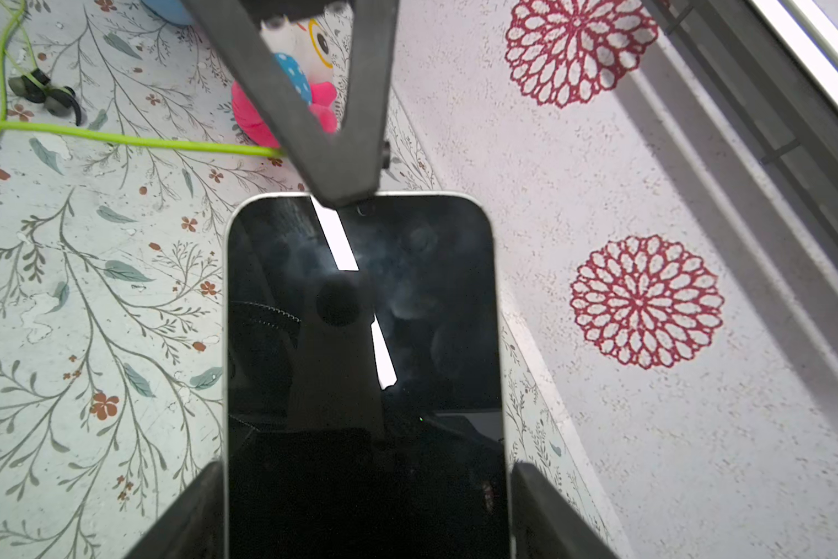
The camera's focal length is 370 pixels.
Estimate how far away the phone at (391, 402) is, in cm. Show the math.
Actual span ≈ 6.8 cm
Edge pixels: (224, 404), (502, 402)
Span in pixels = √((502 - 224)² + (404 - 402)²) = 278 px
Distance from the camera = focal length · actual span / span in pixels = 370 · 6.8 / 278 = 9.1 cm
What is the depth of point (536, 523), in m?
0.080
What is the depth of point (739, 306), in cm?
44.3
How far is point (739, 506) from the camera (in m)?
0.458
